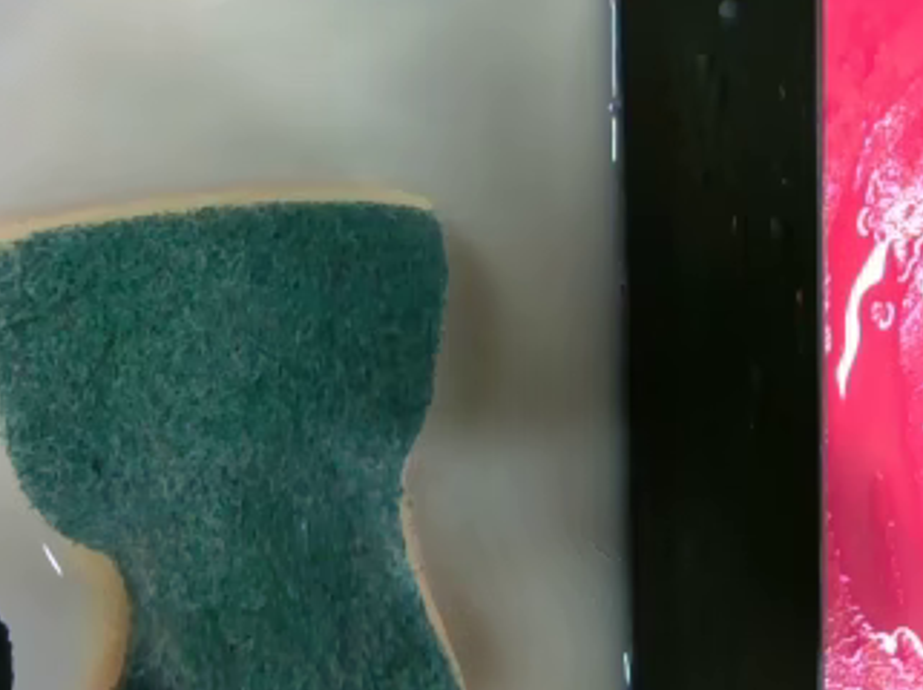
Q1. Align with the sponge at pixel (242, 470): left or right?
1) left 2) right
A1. 1)

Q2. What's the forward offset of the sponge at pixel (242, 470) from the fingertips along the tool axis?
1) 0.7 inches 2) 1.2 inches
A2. 1)

